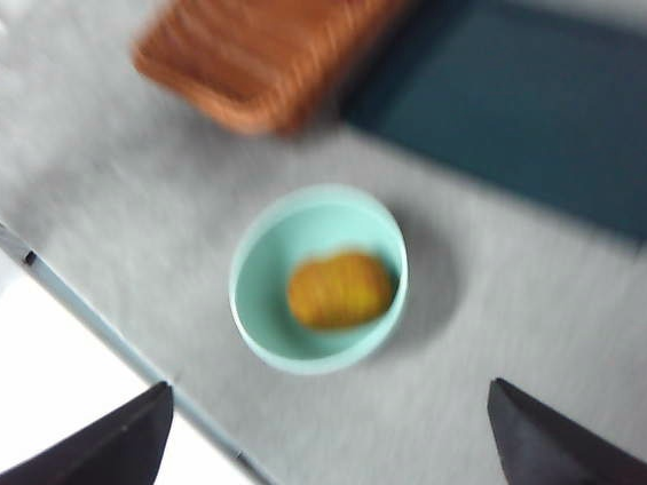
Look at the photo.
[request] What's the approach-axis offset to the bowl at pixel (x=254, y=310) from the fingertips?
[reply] ~21cm
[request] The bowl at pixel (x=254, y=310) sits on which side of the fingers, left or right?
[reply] left
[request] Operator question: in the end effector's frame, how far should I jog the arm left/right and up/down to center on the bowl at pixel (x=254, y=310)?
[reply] 5cm left / 8cm down
